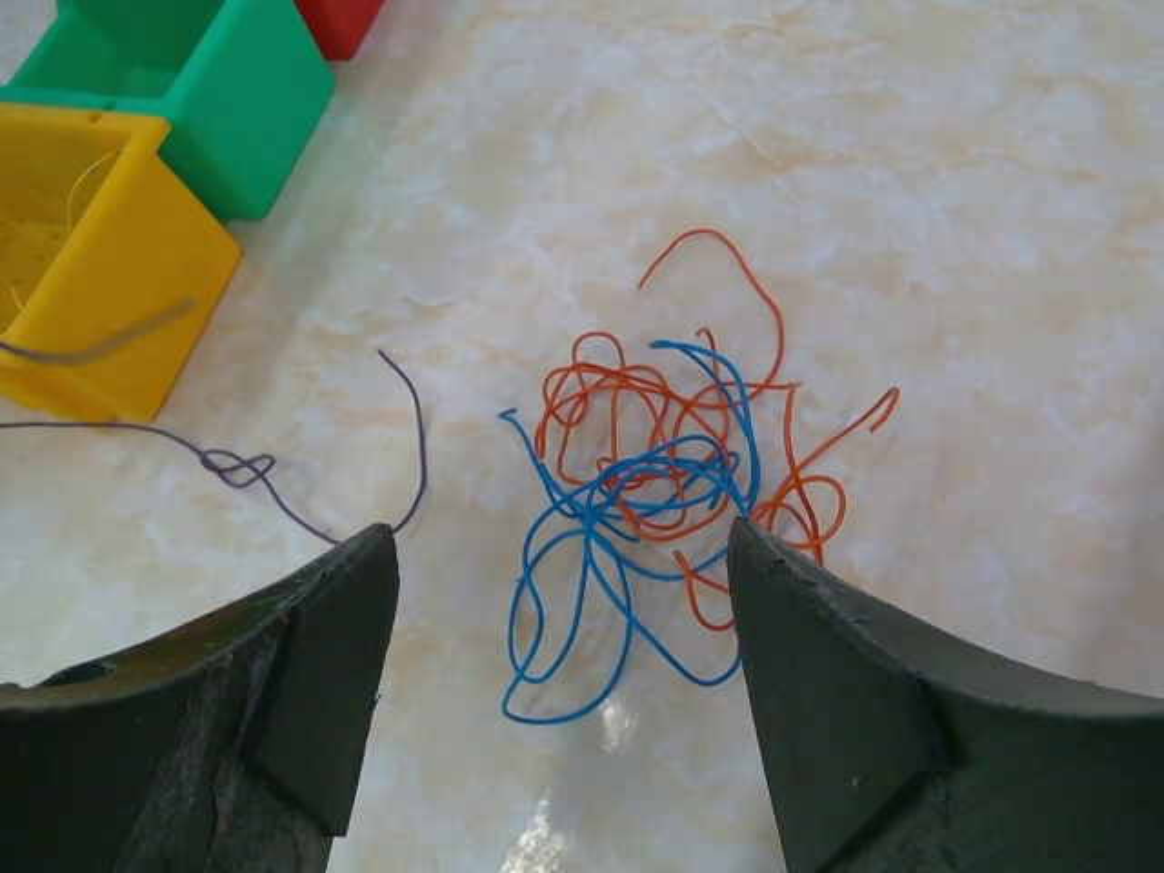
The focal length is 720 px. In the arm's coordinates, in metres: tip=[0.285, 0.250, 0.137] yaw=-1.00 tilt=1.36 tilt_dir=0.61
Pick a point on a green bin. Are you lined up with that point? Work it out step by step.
Green bin: pixel (231, 71)
Spot straight below the gripper: (620, 654)
Error right in the image ≈ -0.166 m
Error up in the image ≈ 0.252 m
Image right, in the arm's axes = (cos(yaw), sin(yaw)) = (cos(-1.00), sin(-1.00)) = (0.540, -0.841)
Image up, in the arm's axes = (-sin(yaw), cos(yaw)) = (0.841, 0.540)
Move = error right * image right + error up * image up = -0.166 * (0.540, -0.841) + 0.252 * (0.841, 0.540) = (0.122, 0.276) m
Target = tip + move = (0.285, 0.250) + (0.122, 0.276) = (0.407, 0.526) m
Length of the move = sqrt(0.122^2 + 0.276^2) = 0.302 m
Lined up (within 0.02 m)? 0.302 >= 0.02, so no
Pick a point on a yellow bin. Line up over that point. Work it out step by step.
Yellow bin: pixel (106, 240)
Spot straight below the gripper: (620, 654)
Error right in the image ≈ -0.195 m
Error up in the image ≈ 0.151 m
Image right, in the arm's axes = (cos(yaw), sin(yaw)) = (cos(-1.00), sin(-1.00)) = (0.540, -0.841)
Image up, in the arm's axes = (-sin(yaw), cos(yaw)) = (0.841, 0.540)
Move = error right * image right + error up * image up = -0.195 * (0.540, -0.841) + 0.151 * (0.841, 0.540) = (0.022, 0.246) m
Target = tip + move = (0.285, 0.250) + (0.022, 0.246) = (0.307, 0.496) m
Length of the move = sqrt(0.022^2 + 0.246^2) = 0.247 m
Lined up to begin with (within 0.02 m)? 0.247 >= 0.02, so no
